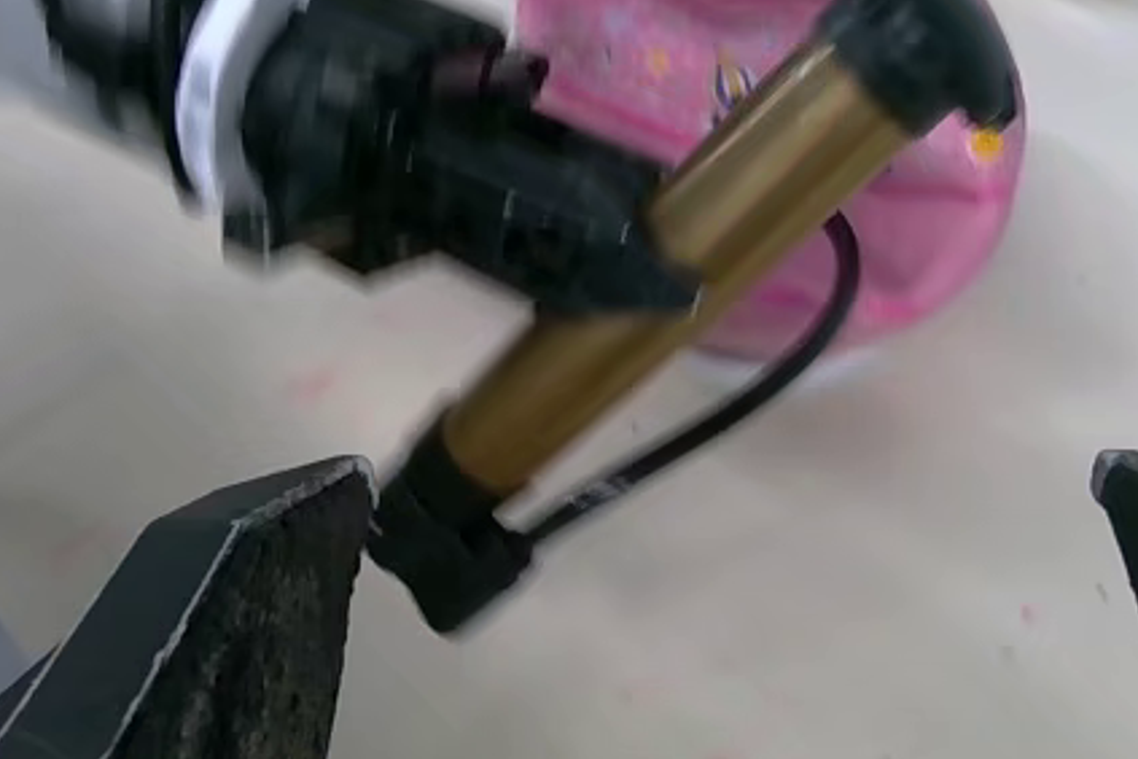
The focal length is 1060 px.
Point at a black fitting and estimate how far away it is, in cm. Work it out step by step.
Location: (437, 536)
Opposite edges: (394, 477), (494, 600)
Size in pixels = √((494 - 394)² + (600 - 477)²) = 159 px
Physical size ≈ 4.1 cm
Depth = focal length × physical size / size in pixels = 1060 × 4.1 / 159 = 27.3 cm
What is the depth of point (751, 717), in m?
0.316
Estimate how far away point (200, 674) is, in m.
0.066
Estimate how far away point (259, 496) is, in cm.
8.2
